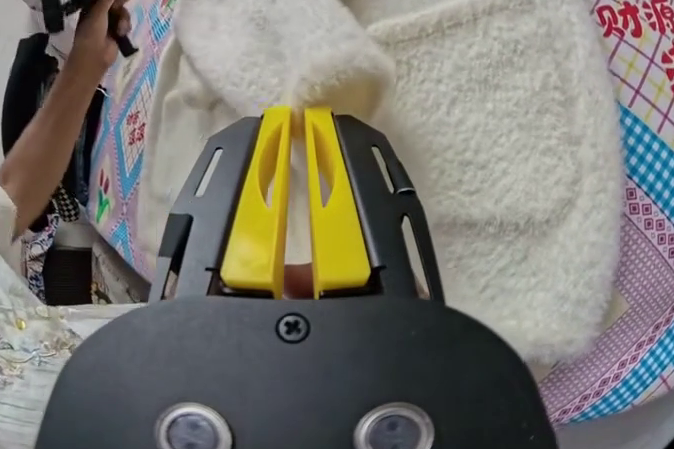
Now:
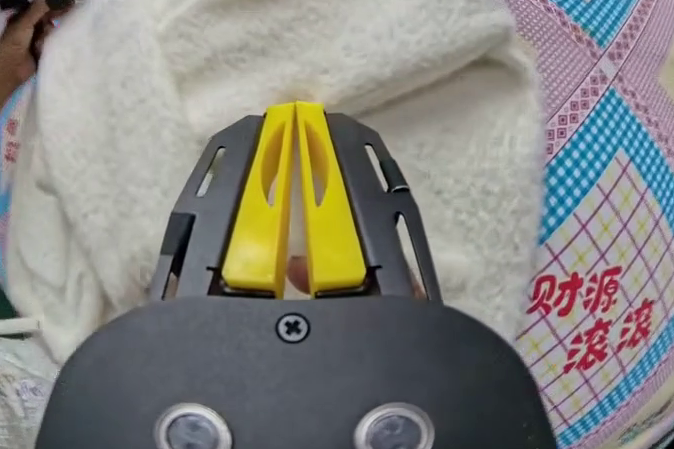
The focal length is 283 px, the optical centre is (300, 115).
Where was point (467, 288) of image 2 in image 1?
[536, 2]
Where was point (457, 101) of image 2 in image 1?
out of view
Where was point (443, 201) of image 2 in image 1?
out of view
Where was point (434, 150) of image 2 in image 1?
out of view
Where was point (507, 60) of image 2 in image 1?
out of view
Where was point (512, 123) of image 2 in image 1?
out of view
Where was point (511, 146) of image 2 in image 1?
out of view
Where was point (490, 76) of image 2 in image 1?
out of view
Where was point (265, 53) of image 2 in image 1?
out of view
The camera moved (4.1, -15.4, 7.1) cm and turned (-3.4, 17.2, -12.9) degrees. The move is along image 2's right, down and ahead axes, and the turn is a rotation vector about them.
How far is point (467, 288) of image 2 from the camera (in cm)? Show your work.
Match in image 1: (536, 2)
Lens distortion: too large to triangulate
Depth ≈ 12.5 cm
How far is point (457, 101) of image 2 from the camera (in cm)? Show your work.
Match in image 1: out of view, so can't triangulate
Depth ≈ 16.5 cm
